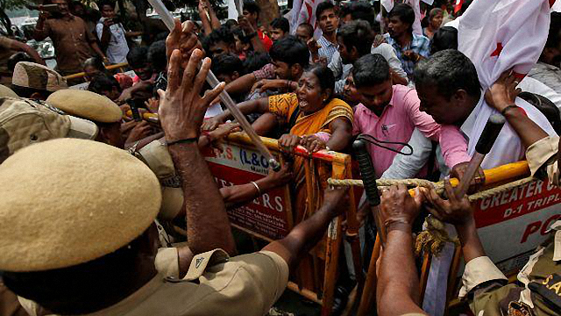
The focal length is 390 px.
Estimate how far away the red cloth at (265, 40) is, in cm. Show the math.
Edge pixels: (257, 30), (268, 50)
Physical size ≈ 38.3 cm
Apparent size = sqrt((268 - 257)^2 + (50 - 30)^2) = 23 px
Depth = focal length * physical size / apparent size = 390 * 38.3 / 23 = 649.4 cm
